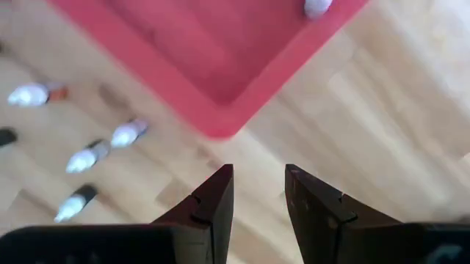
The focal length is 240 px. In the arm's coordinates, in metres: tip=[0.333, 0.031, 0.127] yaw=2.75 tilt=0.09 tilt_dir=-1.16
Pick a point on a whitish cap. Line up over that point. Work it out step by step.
Whitish cap: at (30, 95)
Going straight down, the gripper lands at: (257, 111)
Gap right in the picture ≈ -0.189 m
Gap up in the picture ≈ 0.023 m
Picture right, in the arm's axes = (cos(yaw), sin(yaw)) = (cos(2.75), sin(2.75)) = (-0.924, 0.382)
Picture up, in the arm's axes = (-sin(yaw), cos(yaw)) = (-0.382, -0.924)
Move = gap right * picture right + gap up * picture up = -0.189 * (-0.924, 0.382) + 0.023 * (-0.382, -0.924) = (0.166, -0.093) m
Target = tip + move = (0.333, 0.031) + (0.166, -0.093) = (0.499, -0.062) m
Length of the move = sqrt(0.166^2 + (-0.093)^2) = 0.190 m
Lined up already (within 0.02 m)? 0.190 >= 0.02, so no
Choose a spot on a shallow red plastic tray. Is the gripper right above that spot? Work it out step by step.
Shallow red plastic tray: at (214, 51)
Going straight down, the gripper lands at: (257, 111)
Gap right in the picture ≈ -0.041 m
Gap up in the picture ≈ 0.058 m
Picture right, in the arm's axes = (cos(yaw), sin(yaw)) = (cos(2.75), sin(2.75)) = (-0.924, 0.382)
Picture up, in the arm's axes = (-sin(yaw), cos(yaw)) = (-0.382, -0.924)
Move = gap right * picture right + gap up * picture up = -0.041 * (-0.924, 0.382) + 0.058 * (-0.382, -0.924) = (0.016, -0.069) m
Target = tip + move = (0.333, 0.031) + (0.016, -0.069) = (0.349, -0.038) m
Length of the move = sqrt(0.016^2 + (-0.069)^2) = 0.071 m
Lined up (within 0.02 m)? 0.071 >= 0.02, so no
